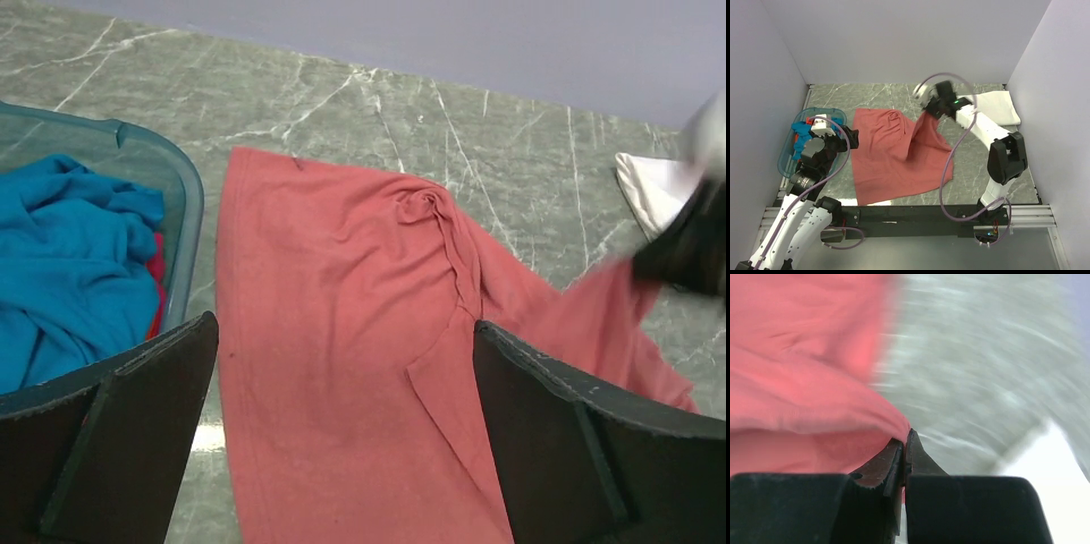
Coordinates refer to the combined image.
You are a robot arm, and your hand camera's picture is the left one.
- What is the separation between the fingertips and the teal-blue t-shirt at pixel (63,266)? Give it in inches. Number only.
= 9
